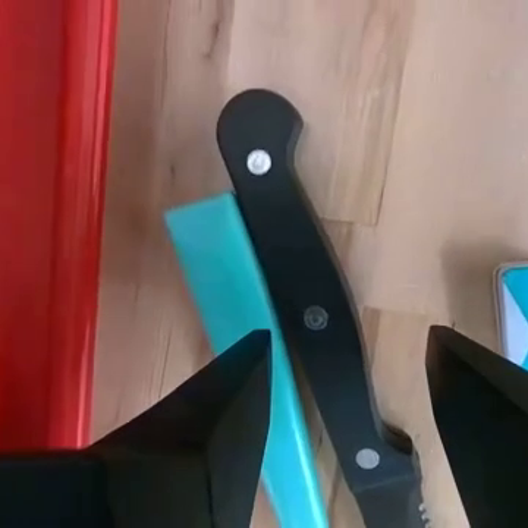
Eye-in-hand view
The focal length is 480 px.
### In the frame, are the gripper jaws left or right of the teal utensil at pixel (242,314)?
right

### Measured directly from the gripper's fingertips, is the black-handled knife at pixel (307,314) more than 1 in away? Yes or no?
no

